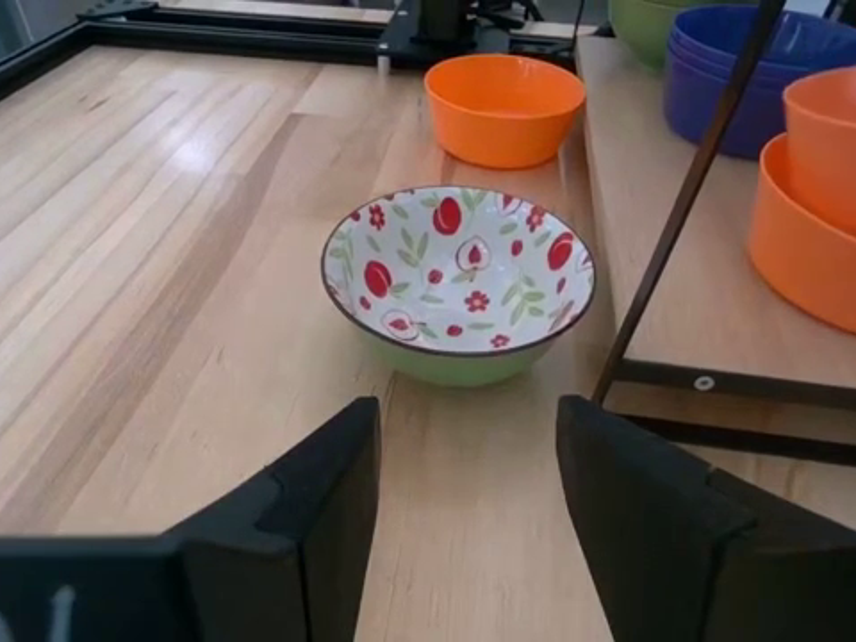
**Still short of the thin black bar seen at (837,453) after the jaws advance 80 millimetres straight ahead? Reply YES or NO.**
YES

**How far is the orange bowl seen at (509,98) from the tool's pointing line, up or down, in the wrist camera image? Answer in a sentence.**
Moving 70 millimetres up aligns it.

**gripper pushed 1000 millimetres where it points... still short of the orange bowl seen at (509,98)? Reply YES or NO.**
NO

**Align with the blue bowl seen at (817,45): left or right? Tell me briefly.**
Confirmed: right.

